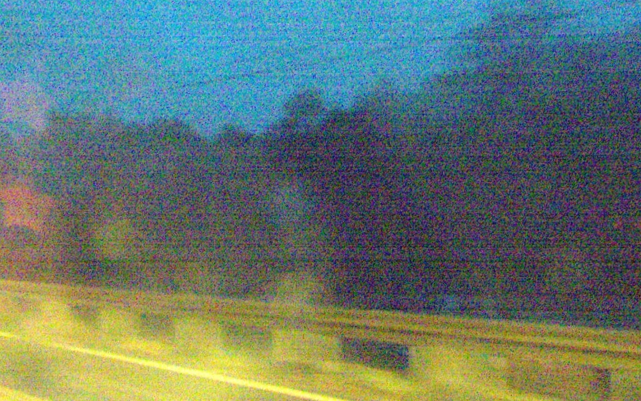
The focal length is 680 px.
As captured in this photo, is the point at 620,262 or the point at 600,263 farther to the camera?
the point at 600,263

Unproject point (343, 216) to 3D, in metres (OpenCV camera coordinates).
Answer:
(2.09, 1.50, 62.05)

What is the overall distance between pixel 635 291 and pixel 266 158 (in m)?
38.0

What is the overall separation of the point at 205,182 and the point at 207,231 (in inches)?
936

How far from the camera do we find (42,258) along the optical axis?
1748 inches

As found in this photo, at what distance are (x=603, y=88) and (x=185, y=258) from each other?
83.0ft

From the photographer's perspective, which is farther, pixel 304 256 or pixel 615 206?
pixel 304 256

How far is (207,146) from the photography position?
64.1 meters

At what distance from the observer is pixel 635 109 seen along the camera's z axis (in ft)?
115

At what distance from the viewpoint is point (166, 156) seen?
67.0m

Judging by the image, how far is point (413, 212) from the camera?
3436cm

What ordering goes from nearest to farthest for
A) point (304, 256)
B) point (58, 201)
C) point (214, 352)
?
1. point (214, 352)
2. point (58, 201)
3. point (304, 256)

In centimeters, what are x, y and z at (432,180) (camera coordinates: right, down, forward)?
(512, -85, 3090)

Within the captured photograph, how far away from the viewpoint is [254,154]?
231ft

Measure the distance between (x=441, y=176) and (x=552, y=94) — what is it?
5.91m

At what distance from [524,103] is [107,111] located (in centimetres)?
5944

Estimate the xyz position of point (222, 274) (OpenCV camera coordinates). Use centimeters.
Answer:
(-695, 517, 4839)

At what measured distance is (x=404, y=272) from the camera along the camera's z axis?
33814mm

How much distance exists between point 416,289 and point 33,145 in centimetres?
5705

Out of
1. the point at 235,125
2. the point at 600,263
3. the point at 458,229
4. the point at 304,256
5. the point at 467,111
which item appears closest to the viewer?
the point at 467,111

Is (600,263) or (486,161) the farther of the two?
(600,263)

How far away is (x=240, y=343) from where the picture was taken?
28.6 meters

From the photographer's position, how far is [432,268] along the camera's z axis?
33300mm
